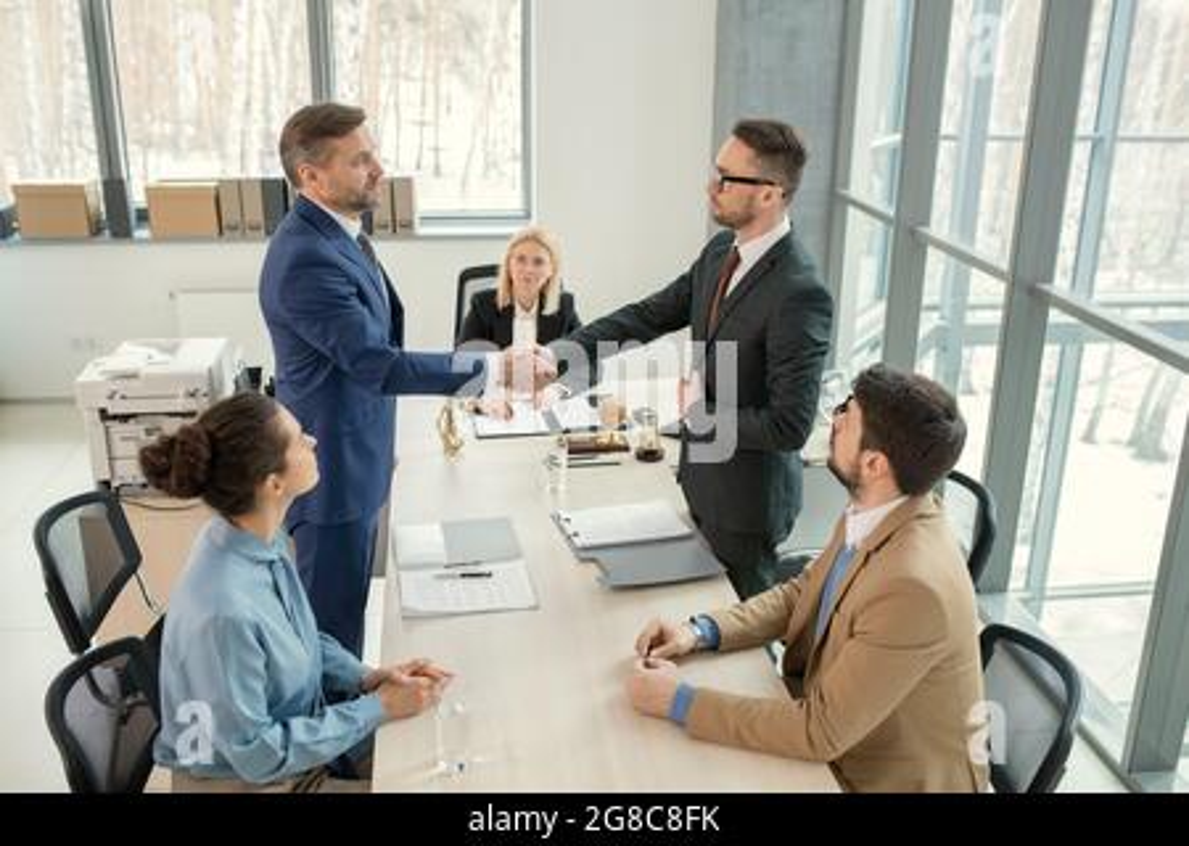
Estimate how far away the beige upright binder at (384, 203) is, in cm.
643.0
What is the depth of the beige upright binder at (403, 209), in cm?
643.0
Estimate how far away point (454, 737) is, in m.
2.197
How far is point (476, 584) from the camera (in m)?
2.766
